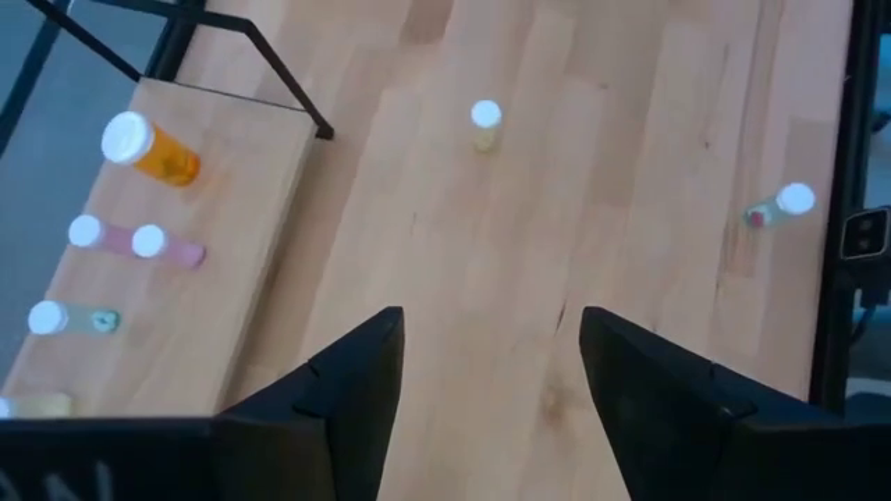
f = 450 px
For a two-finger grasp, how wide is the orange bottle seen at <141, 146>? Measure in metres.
roughly 0.040 m
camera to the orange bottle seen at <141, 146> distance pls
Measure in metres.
Around 0.367 m.
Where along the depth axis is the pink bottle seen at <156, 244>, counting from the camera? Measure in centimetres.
It's roughly 36.1 cm from the lens.
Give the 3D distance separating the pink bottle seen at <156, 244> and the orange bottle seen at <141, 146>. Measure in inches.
Best guess: 3.2 in.
